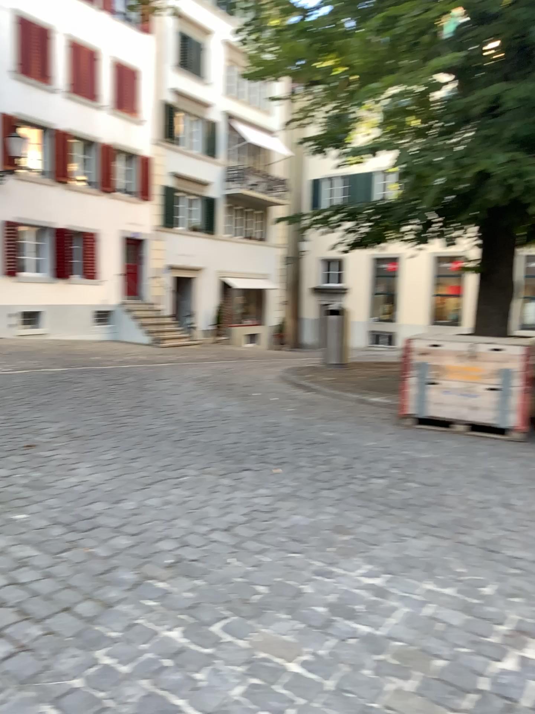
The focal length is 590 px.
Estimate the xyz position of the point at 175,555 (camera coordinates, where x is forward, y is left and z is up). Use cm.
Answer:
(283, 43, -98)

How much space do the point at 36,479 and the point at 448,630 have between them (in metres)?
2.69

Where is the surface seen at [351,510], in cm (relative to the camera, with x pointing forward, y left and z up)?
(358, -51, -97)

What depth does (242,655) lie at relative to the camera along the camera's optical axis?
2.07m

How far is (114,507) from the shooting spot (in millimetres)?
3408

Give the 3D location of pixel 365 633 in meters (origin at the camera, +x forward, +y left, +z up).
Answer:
(2.25, -0.38, -1.08)

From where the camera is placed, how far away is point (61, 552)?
9.25 feet

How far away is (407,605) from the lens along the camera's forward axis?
8.13 feet

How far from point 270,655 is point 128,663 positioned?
1.60 ft

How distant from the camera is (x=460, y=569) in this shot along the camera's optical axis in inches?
113

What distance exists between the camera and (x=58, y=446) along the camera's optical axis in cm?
462

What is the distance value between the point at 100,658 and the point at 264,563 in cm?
96

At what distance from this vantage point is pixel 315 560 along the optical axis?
2.85 meters

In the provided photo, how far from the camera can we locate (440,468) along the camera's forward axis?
4.60m

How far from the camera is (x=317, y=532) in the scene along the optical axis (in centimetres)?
320
